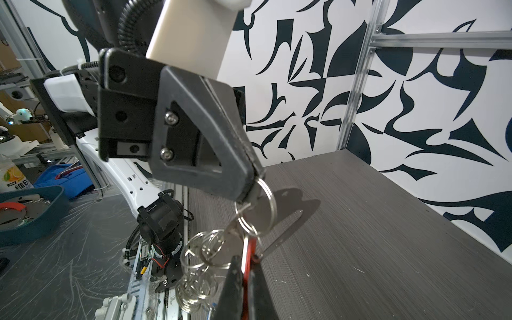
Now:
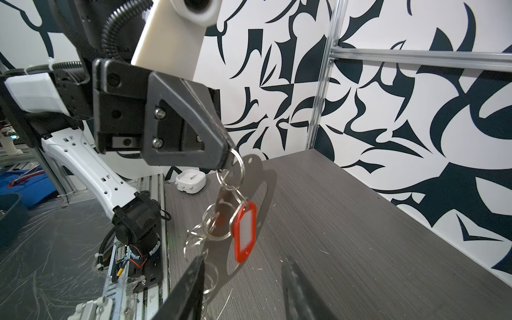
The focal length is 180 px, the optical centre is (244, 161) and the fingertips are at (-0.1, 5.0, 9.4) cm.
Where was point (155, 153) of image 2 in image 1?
[162, 166]
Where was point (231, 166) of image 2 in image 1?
[256, 198]
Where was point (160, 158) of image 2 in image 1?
[168, 174]
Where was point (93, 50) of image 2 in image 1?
[107, 43]
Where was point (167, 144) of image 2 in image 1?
[179, 156]
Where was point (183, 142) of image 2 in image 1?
[198, 154]
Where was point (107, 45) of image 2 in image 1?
[124, 36]
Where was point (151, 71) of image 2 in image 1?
[164, 65]
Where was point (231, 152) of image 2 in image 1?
[257, 184]
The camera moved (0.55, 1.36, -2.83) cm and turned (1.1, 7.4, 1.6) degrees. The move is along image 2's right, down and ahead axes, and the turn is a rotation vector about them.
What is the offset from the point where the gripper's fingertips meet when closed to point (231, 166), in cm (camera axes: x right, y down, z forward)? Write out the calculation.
Match in image 1: (256, 198)
Lens distortion: small
Without the rotation = (256, 198) rotated by (-1.1, -7.4, -1.6) degrees = (234, 202)
Shift in y = 202 - 166 = 36 px
Pixels from centre = 202 - 161 = 41 px
Depth = (focal length · move down - pixels from centre · move ahead) / shift = (180 · 1.36 - 41 · (-2.83)) / 36 = (244.8 - (-116.03)) / 36 = 360.83 / 36 = 10.0 cm
Right of the camera = (x - centre x) · depth / focal length = (231 - 244) · 10.0 / 180 = -0.7 cm
Down from the camera = (y - centre y) · depth / focal length = (166 - 161) · 10.0 / 180 = 0.3 cm
From the fingertips = (right, down, depth) - fingertips = (-0.7, 0.3, 10.0) - (-0.1, 5.0, 9.4) = (-0.6, -4.7, 0.6) cm
Between the fingers? no
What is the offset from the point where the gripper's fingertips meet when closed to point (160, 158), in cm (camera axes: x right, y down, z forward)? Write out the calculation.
Match in image 1: (168, 174)
Lens distortion: small
Without the rotation = (168, 174) rotated by (-1.1, -7.4, -1.6) degrees = (139, 181)
Shift in y = 181 - 158 = 23 px
Pixels from centre = 181 - 161 = 20 px
Depth = (focal length · move down - pixels from centre · move ahead) / shift = (180 · 1.36 - 20 · (-2.83)) / 23 = (244.8 - (-56.6)) / 23 = 301.4 / 23 = 13.1 cm
Right of the camera = (x - centre x) · depth / focal length = (160 - 244) · 13.1 / 180 = -6.1 cm
Down from the camera = (y - centre y) · depth / focal length = (158 - 161) · 13.1 / 180 = -0.2 cm
From the fingertips = (right, down, depth) - fingertips = (-6.1, -0.2, 13.1) - (-0.1, 5.0, 9.4) = (-6.0, -5.2, 3.7) cm
Between the fingers? no
